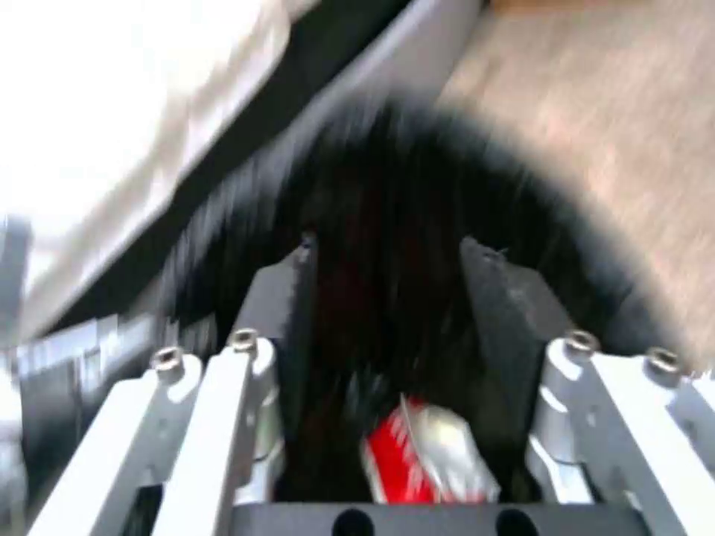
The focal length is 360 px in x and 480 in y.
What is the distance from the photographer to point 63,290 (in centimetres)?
46.0

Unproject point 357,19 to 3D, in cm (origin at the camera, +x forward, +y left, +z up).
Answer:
(75.4, 0.1, 39.1)

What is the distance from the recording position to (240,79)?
0.583 meters

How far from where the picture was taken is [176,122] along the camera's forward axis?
526 millimetres

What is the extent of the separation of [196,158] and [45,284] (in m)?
0.232

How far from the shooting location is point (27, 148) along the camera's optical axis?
416mm

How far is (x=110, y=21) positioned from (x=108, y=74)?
0.051 meters

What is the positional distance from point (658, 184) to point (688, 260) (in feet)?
0.452

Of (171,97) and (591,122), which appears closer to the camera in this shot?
(171,97)

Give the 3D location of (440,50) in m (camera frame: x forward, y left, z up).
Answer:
(0.942, -0.215, 0.427)

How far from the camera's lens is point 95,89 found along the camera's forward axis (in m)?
0.452

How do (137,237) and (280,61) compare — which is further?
(280,61)

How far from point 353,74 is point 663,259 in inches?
23.29

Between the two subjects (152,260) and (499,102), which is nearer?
(152,260)

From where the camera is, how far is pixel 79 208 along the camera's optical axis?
45.4 centimetres

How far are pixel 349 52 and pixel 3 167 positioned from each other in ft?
1.886

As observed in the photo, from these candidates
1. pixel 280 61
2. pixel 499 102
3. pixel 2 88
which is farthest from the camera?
pixel 499 102

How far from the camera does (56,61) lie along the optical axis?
0.429 meters

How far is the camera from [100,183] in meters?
0.467

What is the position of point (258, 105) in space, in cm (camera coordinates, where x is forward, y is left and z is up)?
(63.0, 17.5, 21.4)

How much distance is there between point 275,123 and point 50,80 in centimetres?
32.3

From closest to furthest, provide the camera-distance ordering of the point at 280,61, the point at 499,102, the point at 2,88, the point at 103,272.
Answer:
the point at 2,88
the point at 103,272
the point at 280,61
the point at 499,102

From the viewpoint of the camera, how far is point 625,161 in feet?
2.259
